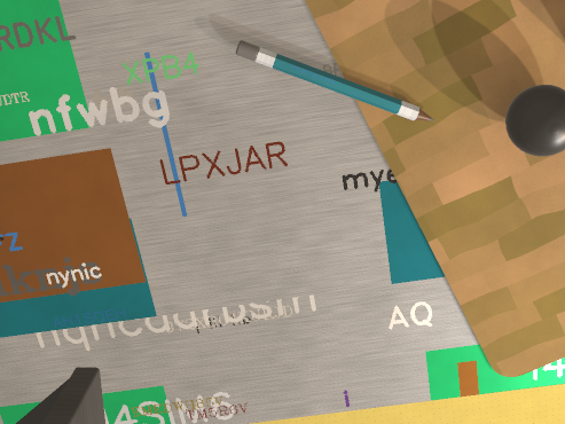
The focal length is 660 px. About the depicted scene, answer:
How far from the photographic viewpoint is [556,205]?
432 mm

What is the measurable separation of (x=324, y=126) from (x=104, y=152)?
5.65 inches

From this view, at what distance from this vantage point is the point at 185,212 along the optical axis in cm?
44.5

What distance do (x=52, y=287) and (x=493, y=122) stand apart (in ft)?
1.046

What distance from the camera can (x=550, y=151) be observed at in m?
0.381

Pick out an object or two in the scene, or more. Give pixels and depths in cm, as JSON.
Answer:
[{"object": "ball", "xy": [543, 120], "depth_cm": 37.0}, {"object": "pencil", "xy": [330, 81], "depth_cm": 39.9}]

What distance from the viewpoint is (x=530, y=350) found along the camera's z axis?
473 mm

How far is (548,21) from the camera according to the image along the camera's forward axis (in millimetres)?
389

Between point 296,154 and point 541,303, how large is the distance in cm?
20.2

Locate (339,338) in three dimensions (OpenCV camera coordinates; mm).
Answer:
(41, 91, 477)

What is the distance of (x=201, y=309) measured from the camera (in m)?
0.472

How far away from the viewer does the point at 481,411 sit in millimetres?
1557

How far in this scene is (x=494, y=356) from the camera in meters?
0.476

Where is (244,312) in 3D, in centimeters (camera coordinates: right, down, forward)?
(-2.7, 7.1, 47.1)
